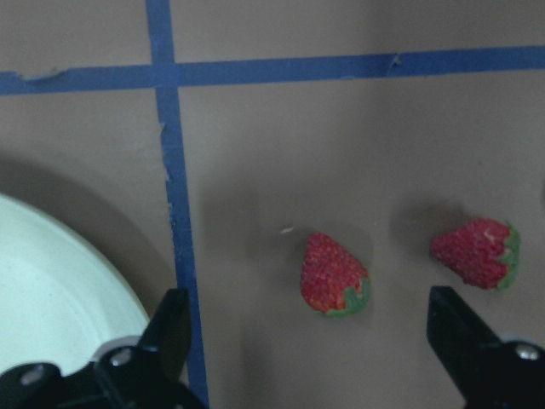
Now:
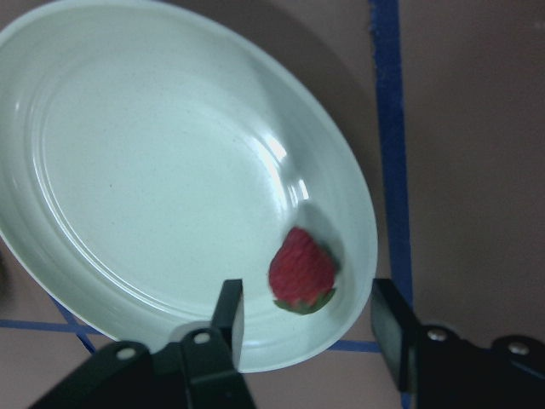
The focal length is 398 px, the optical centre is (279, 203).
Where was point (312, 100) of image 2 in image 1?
[114, 273]
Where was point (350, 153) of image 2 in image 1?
[145, 315]
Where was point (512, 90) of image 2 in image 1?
[270, 271]
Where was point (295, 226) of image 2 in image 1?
hidden
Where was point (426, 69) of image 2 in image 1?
[210, 251]
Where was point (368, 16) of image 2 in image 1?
[168, 211]
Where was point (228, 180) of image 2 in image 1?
[41, 328]
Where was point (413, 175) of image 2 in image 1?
[205, 328]
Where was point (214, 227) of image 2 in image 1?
hidden
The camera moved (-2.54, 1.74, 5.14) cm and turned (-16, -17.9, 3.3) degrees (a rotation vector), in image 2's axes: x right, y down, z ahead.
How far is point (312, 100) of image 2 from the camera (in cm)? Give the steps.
Same point in image 1: (114, 273)
Lens distortion: small
Without the rotation = (114, 273) rotated by (16, 17.9, -3.3) degrees = (249, 164)
Shift in y = 164 - 100 = 64 px
Pixels from centre = 164 - 203 = -39 px
Depth = (focal length * move down - pixels from centre * move ahead) / shift = (398 * 1.74 - (-39) * 5.14) / 64 = (692.52 - (-200.46)) / 64 = 892.98 / 64 = 14.0 cm
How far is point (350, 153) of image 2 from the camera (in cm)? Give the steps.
Same point in image 1: (145, 315)
Lens distortion: small
Without the rotation = (145, 315) rotated by (16, 17.9, -3.3) degrees = (280, 201)
Shift in x = 280 - 350 = -70 px
Pixels from centre = 280 - 279 = 1 px
Depth = (focal length * move right - pixels from centre * move ahead) / shift = (398 * (-2.54) - 1 * 5.14) / (-70) = (-1010.92 - 5.14) / (-70) = -1016.06 / (-70) = 14.5 cm
